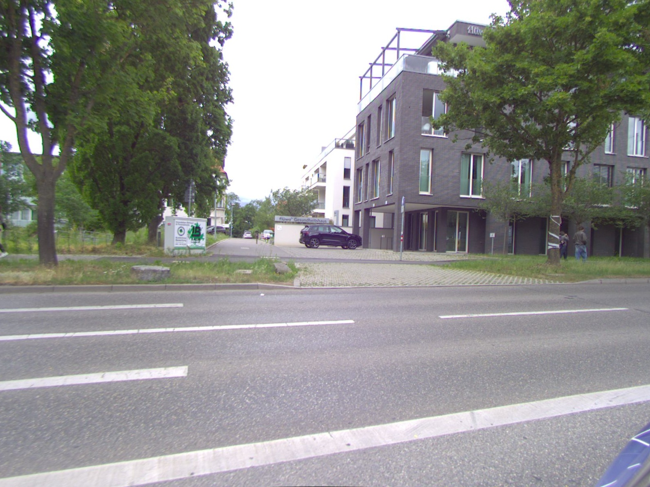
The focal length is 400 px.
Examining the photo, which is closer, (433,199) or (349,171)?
(433,199)

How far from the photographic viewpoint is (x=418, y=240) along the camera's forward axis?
97.2ft

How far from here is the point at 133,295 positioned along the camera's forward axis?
7.72 m

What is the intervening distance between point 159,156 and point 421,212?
1900 cm

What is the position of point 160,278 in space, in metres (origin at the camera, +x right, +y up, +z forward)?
(-3.55, -0.73, 8.69)

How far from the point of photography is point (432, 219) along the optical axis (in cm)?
2738

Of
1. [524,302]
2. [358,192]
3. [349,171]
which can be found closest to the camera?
[524,302]

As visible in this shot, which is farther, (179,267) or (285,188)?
(285,188)

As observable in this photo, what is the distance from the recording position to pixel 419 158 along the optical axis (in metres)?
24.0

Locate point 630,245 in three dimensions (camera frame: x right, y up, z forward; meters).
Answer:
(21.90, -0.12, 29.13)

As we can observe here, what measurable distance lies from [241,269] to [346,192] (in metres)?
33.2

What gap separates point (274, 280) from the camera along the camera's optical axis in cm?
998

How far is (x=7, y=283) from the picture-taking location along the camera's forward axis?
7893mm

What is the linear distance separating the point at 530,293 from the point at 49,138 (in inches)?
473

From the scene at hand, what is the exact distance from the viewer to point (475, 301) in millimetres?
8234

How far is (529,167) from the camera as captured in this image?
85.9ft

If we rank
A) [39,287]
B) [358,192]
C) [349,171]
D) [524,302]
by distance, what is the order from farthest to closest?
[349,171] > [358,192] > [524,302] > [39,287]

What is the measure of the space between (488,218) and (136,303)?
23099 mm

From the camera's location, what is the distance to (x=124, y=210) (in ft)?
51.7

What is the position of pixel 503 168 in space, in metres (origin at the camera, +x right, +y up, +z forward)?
(11.16, 4.51, 25.29)

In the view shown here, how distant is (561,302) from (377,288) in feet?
12.7

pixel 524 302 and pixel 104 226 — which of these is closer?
pixel 524 302

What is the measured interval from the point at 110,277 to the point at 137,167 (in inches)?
322
